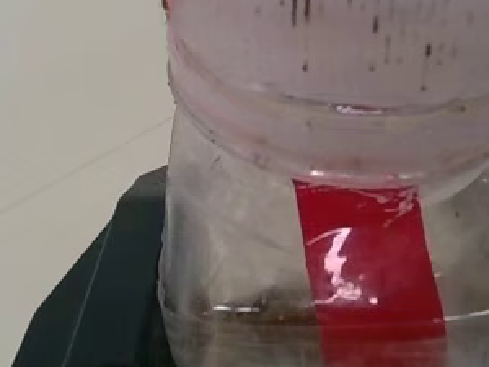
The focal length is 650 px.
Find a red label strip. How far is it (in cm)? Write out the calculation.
Location: (370, 276)
Edges: (323, 349), (445, 336)
Size in the image = sqrt((445 - 323)^2 + (349 - 336)^2) = 123 px
Real size ≈ 1.1 cm
Distance = focal length * real size / size in the image = 650 * 1.1 / 123 = 5.8 cm
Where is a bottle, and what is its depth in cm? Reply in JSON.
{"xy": [418, 292], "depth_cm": 5.8}
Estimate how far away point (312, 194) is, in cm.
6.0
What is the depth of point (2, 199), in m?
0.277
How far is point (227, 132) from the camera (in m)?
0.061
